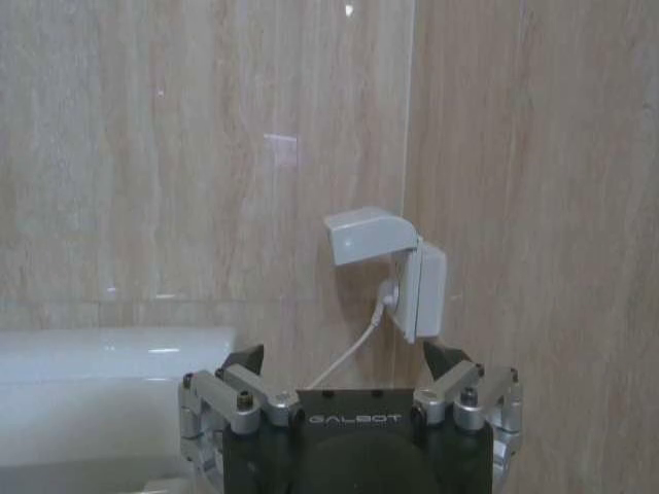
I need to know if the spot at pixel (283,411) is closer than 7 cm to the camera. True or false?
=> False.
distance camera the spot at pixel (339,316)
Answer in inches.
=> Roughly 19.3 in.
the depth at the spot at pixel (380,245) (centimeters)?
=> Roughly 36.0 cm.
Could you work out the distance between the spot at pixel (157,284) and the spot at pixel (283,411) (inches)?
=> Roughly 15.6 in.
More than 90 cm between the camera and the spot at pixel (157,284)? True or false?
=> False.
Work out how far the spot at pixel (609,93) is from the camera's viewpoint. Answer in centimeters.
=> Roughly 18.9 cm.
